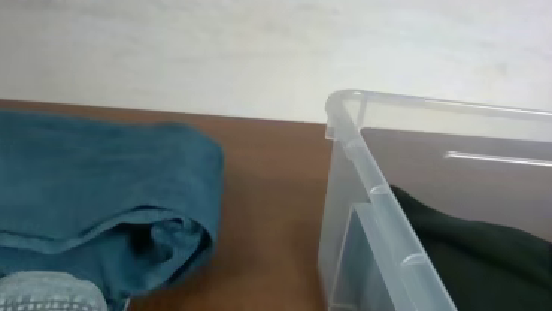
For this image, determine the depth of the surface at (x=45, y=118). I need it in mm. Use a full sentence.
The estimated depth of the surface at (x=45, y=118) from the camera is 450 mm.
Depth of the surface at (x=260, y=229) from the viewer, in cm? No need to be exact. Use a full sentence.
Measured from the camera, the surface at (x=260, y=229) is 42 cm away.
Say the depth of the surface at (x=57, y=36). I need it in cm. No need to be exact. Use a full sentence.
The distance between the lens and the surface at (x=57, y=36) is 57 cm.
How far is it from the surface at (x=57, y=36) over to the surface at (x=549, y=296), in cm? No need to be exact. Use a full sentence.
The distance of the surface at (x=57, y=36) from the surface at (x=549, y=296) is about 55 cm.
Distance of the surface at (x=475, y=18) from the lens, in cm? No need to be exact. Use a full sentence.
The distance between the lens and the surface at (x=475, y=18) is 63 cm.
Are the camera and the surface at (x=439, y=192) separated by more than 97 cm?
no
